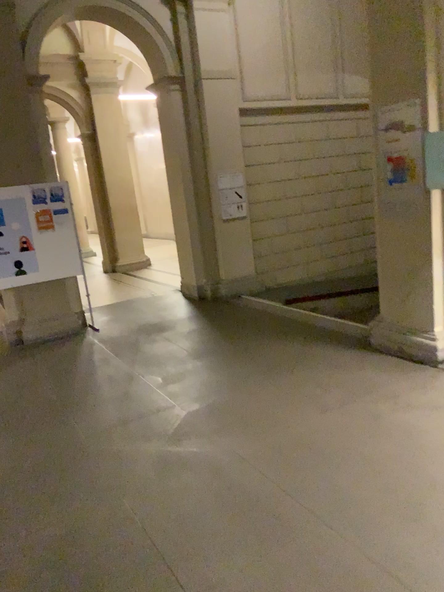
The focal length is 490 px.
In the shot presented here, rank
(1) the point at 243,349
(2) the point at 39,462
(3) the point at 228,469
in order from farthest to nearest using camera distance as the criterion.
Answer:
(1) the point at 243,349
(2) the point at 39,462
(3) the point at 228,469

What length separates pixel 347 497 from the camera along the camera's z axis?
249 centimetres

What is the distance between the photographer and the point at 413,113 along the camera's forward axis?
12.3 ft

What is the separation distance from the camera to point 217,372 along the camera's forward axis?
4.41 m

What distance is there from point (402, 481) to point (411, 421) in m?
0.68

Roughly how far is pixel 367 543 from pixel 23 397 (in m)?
3.26

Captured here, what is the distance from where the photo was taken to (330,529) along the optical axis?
228 centimetres

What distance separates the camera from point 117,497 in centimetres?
274

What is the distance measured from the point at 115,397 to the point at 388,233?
2.72 m

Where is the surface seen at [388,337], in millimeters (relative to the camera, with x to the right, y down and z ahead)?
(1510, 434, 4418)

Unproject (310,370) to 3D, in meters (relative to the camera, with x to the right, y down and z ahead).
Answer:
(0.77, 0.69, 4.23)

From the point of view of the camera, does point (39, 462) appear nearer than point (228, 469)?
No

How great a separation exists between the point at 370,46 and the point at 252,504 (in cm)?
359

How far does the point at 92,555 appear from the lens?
2303 millimetres

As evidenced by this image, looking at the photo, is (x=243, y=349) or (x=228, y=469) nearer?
(x=228, y=469)

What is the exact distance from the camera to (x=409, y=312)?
420 cm

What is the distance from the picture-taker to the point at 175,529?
2.40 metres

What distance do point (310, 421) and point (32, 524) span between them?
70.9 inches

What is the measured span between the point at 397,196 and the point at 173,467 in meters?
2.76

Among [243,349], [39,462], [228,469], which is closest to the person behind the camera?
[228,469]

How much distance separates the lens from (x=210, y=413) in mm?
3627

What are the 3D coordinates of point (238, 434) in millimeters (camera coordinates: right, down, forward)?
(115, 968, 3268)
